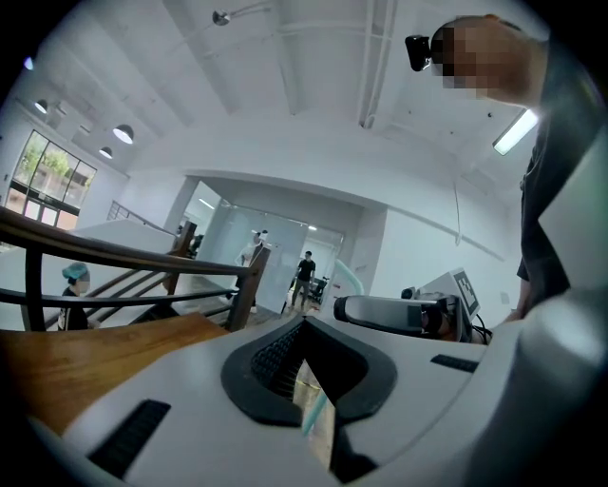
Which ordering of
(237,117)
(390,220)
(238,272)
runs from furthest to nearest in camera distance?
(237,117)
(390,220)
(238,272)

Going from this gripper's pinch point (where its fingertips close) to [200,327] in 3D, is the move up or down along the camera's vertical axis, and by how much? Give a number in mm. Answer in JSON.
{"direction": "down", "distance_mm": 392}

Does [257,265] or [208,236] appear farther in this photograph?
[208,236]

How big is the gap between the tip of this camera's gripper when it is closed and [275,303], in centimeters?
375.0

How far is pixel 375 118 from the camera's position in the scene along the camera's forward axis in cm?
154.3

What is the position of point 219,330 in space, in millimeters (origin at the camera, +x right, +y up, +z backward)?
(-469, -483, -669)

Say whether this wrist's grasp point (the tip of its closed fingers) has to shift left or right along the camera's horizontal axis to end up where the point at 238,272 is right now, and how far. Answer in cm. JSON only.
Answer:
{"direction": "left", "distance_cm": 61.8}

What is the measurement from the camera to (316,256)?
3842mm

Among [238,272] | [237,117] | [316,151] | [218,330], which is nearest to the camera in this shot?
[218,330]

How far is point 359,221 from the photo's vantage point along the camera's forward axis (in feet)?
11.648

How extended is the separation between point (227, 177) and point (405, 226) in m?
2.675

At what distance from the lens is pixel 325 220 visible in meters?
3.653

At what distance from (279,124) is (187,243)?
8.150 feet

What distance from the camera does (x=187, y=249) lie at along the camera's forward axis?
77.46 inches

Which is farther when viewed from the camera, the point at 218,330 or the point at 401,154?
the point at 401,154

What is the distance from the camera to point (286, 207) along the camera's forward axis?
150.55 inches

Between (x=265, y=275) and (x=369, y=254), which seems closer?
(x=369, y=254)

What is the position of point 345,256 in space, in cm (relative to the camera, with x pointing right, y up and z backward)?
(100.7, -29.4, -341.4)

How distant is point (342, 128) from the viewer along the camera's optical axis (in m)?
1.817

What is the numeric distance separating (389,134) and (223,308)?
3120mm

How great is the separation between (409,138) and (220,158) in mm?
3049

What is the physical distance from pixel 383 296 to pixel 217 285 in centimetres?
399.2

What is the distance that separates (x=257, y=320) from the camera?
2.604 meters

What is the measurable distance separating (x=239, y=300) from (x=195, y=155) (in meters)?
2.826

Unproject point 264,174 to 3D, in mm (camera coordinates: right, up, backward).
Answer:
(-528, 939, -1790)

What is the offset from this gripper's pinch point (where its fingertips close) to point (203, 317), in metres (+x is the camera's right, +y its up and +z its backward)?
(-0.613, -0.389, -0.605)

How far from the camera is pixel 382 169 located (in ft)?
5.302
